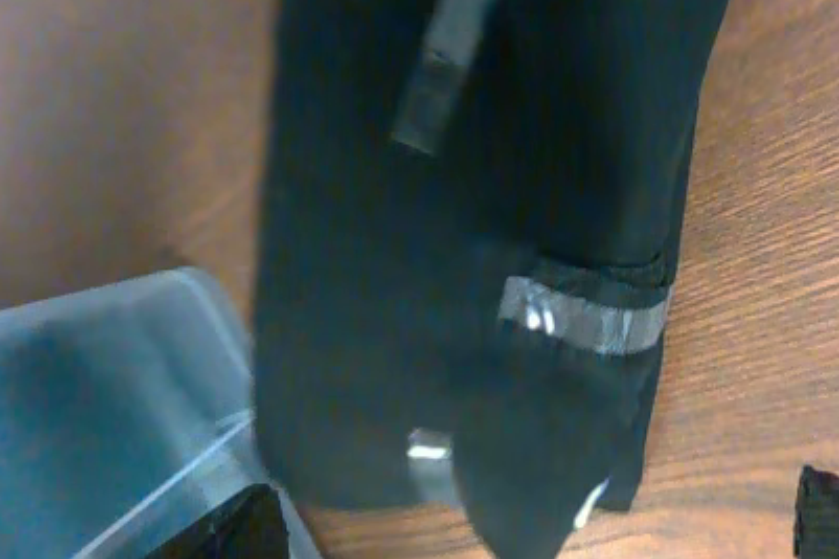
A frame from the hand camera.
Straight-line range from the fingertips to the garment at (490,235): 89 mm.
